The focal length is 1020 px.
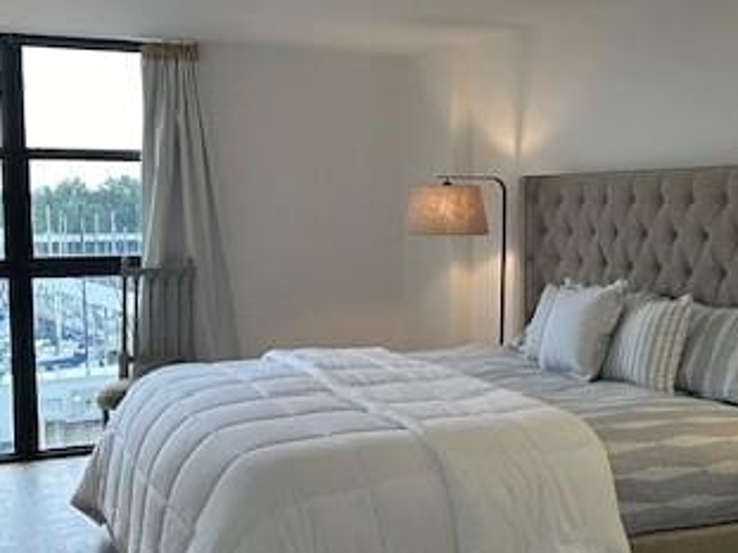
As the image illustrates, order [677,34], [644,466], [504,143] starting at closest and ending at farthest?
[644,466]
[677,34]
[504,143]

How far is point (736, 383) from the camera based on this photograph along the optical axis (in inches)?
142

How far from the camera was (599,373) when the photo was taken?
4.14 metres

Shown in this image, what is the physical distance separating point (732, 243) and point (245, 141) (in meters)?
3.20

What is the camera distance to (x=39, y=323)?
5897mm

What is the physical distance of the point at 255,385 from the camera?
3773 millimetres

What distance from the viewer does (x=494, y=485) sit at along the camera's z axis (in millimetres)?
2934

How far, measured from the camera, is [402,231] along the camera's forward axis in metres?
6.68

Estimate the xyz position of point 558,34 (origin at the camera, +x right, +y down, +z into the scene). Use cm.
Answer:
(97, -123, 517)

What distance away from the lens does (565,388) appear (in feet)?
12.9

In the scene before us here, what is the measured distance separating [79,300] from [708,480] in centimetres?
395

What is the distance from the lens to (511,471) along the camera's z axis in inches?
117

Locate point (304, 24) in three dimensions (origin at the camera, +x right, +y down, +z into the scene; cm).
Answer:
(-33, -132, 542)

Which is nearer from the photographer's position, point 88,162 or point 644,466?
point 644,466

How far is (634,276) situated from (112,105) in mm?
3214

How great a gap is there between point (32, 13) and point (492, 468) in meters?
3.44

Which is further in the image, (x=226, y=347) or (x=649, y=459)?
(x=226, y=347)

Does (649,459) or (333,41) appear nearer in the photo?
(649,459)

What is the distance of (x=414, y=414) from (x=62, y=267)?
10.7 ft

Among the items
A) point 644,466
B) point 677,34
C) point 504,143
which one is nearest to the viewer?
point 644,466

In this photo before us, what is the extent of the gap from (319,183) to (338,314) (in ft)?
2.74

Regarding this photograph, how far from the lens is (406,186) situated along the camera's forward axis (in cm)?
662

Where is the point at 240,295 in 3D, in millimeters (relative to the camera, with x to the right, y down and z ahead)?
(-773, 118, 6233)
